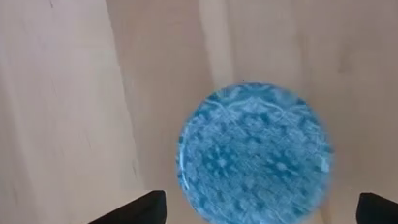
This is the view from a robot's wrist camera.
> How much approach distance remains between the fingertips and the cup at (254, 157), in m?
0.015
